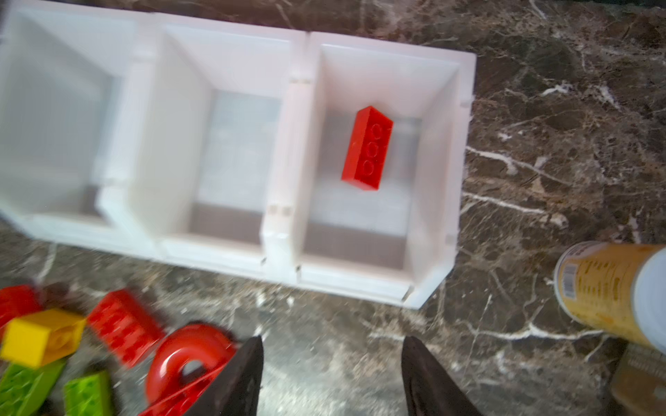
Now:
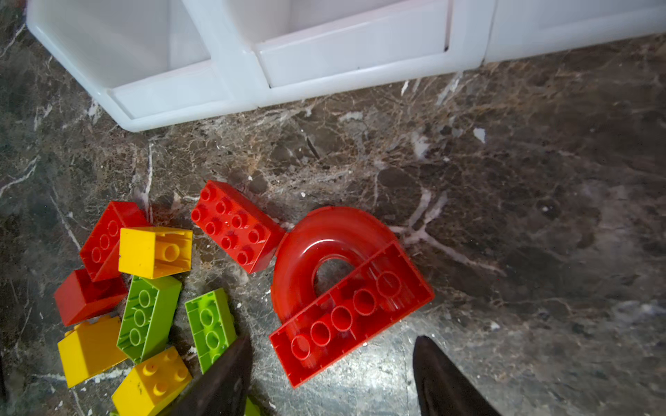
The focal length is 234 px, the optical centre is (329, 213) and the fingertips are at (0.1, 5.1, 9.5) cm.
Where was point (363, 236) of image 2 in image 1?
[216, 350]
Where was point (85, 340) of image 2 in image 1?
out of view
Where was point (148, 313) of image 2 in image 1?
[26, 390]
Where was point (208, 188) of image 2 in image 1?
[108, 299]
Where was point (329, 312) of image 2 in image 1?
[182, 402]
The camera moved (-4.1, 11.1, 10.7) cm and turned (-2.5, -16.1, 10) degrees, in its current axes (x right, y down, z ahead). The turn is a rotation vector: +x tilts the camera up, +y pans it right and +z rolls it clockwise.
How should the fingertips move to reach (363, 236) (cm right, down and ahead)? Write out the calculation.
Match in image 1: (216, 350)
Lens distortion: small, but non-square pixels can throw off triangulation
Depth ≈ 13.1 cm
Right of the camera = (x - centre x) × depth / focal length = (363 - 329) × 13.1 / 234 = 1.9 cm
Down from the camera = (y - centre y) × depth / focal length = (236 - 213) × 13.1 / 234 = 1.3 cm
From the fingertips = (right, down, depth) - fingertips = (1.9, 1.3, 13.1) - (0.1, 5.1, 9.5) = (1.8, -3.8, 3.6) cm
If I closed now, would that point be between the fingertips? no
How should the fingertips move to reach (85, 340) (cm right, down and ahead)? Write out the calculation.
Match in image 1: out of view, so can't triangulate
Depth ≈ 20.0 cm
Right of the camera ≈ -21.0 cm
Down from the camera ≈ 10.2 cm
From the fingertips = (right, down, depth) - fingertips = (-21.0, 10.2, 20.0) - (0.1, 5.1, 9.5) = (-21.1, 5.1, 10.5) cm
If I closed now, would that point be between the fingertips? no
